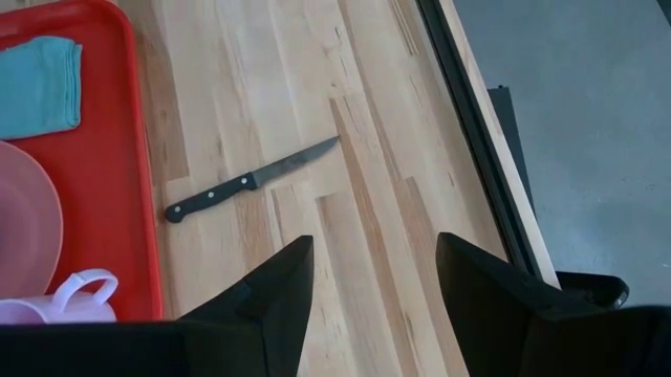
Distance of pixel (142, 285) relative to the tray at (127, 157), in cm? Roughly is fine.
15 centimetres

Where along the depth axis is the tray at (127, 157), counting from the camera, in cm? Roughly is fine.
39 centimetres

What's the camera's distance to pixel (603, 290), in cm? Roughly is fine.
32 centimetres

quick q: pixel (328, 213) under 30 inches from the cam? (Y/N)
Y

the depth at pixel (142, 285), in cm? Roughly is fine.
36 centimetres

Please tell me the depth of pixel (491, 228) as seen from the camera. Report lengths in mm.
369 millimetres

